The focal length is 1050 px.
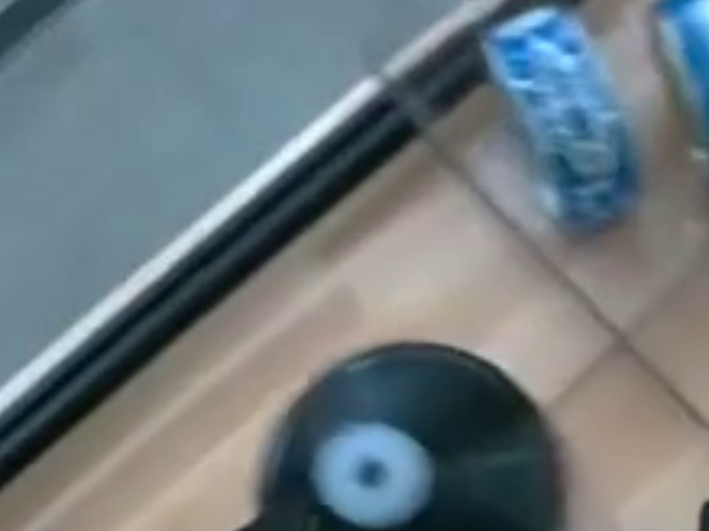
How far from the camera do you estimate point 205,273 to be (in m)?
0.471

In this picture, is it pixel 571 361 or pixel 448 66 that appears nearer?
pixel 571 361

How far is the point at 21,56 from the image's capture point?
1757mm

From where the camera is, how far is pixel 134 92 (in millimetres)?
1662

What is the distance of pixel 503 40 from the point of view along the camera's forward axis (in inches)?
15.31

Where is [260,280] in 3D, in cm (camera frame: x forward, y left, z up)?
(48.2, 4.2, -0.7)

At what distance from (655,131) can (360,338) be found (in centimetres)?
15.5

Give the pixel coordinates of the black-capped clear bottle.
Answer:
(412,451)

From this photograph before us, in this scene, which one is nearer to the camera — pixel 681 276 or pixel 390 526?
pixel 390 526

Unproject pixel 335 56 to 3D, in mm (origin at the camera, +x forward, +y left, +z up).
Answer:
(1570, 25, 302)

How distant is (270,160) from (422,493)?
0.307 metres

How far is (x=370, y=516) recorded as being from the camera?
0.677ft

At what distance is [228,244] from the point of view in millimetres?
475

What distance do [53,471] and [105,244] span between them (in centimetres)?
112.6

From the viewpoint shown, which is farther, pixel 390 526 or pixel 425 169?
pixel 425 169

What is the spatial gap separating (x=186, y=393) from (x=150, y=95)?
4.067 ft

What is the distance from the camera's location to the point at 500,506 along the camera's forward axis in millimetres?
211

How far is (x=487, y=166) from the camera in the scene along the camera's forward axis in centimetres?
46.5
